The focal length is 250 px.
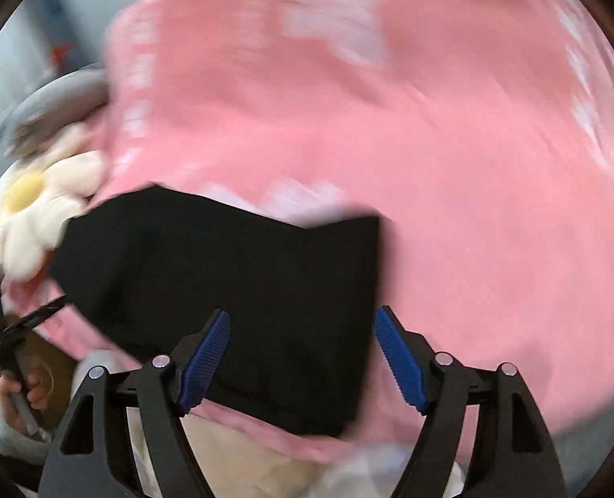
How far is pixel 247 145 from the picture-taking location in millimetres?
422

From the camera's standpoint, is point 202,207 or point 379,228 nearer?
point 379,228

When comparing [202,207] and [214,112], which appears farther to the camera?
[214,112]

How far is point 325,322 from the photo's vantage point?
189 mm

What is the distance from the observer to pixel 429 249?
21.9 centimetres

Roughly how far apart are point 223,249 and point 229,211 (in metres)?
0.054

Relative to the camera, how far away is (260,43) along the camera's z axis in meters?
0.401

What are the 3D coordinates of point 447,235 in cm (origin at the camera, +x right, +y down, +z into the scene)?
(14.0, -1.3, 21.9)

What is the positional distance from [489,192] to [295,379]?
0.933ft

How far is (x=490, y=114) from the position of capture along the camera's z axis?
317 millimetres

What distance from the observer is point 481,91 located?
0.328m

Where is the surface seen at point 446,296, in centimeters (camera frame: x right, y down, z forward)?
(12.0, 4.1, 18.8)

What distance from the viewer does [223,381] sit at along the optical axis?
0.180m

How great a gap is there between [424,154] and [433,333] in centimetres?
23.4

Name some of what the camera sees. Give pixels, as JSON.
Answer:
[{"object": "grey plush toy", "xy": [58, 100]}]

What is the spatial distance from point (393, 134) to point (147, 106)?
657 mm

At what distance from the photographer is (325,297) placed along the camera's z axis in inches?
7.90

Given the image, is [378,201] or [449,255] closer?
[449,255]
